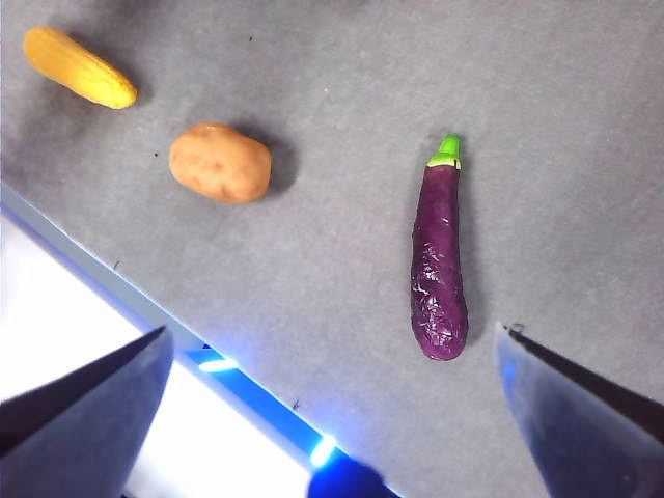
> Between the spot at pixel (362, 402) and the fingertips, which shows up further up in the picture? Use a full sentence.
The fingertips are further up in the picture.
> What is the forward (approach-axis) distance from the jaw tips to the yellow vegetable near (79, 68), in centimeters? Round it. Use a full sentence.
To be level with the yellow vegetable near (79, 68), the gripper must still advance 35 cm.
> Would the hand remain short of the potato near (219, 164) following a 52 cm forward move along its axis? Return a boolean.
False
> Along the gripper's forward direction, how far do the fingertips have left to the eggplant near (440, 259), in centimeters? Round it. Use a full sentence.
The gripper's remaining advance to be level with the eggplant near (440, 259) is 20 cm.
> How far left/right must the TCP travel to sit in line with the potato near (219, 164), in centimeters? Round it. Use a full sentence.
Measured sideways from the fingers, the position of the potato near (219, 164) is 9 cm to the left.
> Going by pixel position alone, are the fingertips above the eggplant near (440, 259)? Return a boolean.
False.
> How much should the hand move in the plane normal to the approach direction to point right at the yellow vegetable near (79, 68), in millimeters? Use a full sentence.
In the gripper's own frame, pointing the fingers straight at the yellow vegetable near (79, 68) calls for a shift of 239 mm to the left and 70 mm up.
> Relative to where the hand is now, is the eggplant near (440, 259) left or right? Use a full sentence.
The eggplant near (440, 259) is positioned to the gripper's right.
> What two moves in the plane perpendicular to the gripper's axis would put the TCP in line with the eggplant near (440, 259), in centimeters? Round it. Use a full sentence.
To line the gripper up with the eggplant near (440, 259) in its own frame, it should move 7 cm to the right and 6 cm down.
